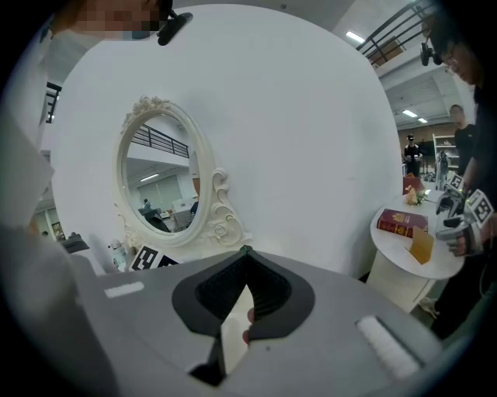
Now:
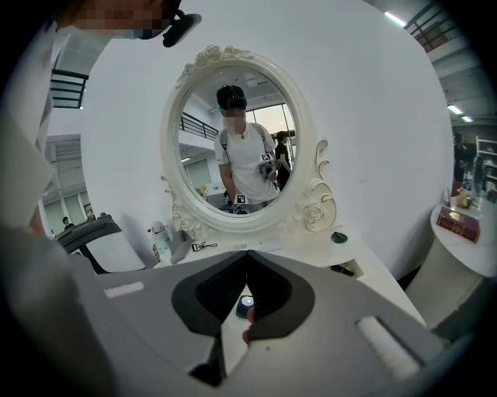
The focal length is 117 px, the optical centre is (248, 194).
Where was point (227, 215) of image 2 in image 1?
[162, 233]
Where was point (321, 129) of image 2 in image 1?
[221, 162]
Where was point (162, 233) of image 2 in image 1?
[119, 249]
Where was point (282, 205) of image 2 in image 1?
[194, 225]
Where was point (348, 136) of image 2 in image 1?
[247, 164]
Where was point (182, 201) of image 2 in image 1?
[130, 223]
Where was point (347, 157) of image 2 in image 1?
[248, 181]
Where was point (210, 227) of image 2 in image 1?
[151, 243]
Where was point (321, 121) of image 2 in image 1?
[221, 155]
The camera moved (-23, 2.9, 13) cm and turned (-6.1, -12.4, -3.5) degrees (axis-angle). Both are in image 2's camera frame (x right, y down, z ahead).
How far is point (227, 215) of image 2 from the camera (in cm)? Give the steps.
Match in image 1: (162, 233)
Lens distortion: too large to triangulate
Estimated depth ≈ 44.9 cm
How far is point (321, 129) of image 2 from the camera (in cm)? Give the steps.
Match in image 1: (221, 162)
Lens distortion: too large to triangulate
Estimated depth ≈ 30.6 cm
